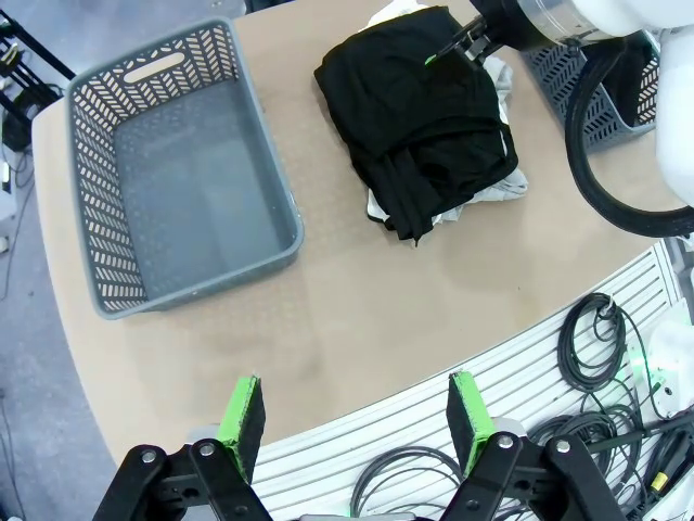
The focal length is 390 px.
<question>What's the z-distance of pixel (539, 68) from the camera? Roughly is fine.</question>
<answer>Roughly 52 cm.</answer>
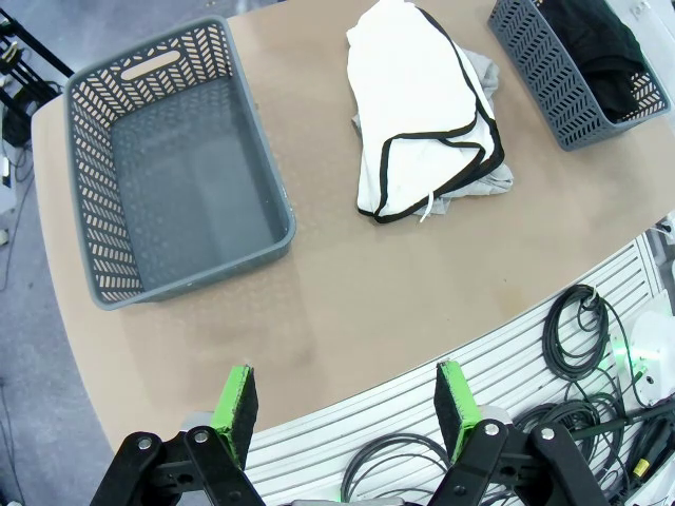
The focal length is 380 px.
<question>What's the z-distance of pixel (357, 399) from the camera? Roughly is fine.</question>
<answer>Roughly 59 cm.</answer>
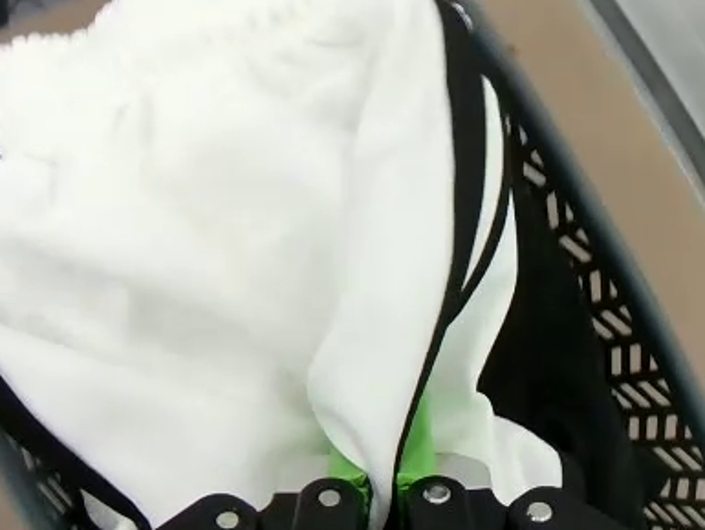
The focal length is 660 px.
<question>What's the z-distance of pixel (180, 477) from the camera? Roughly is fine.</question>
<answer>Roughly 13 cm.</answer>
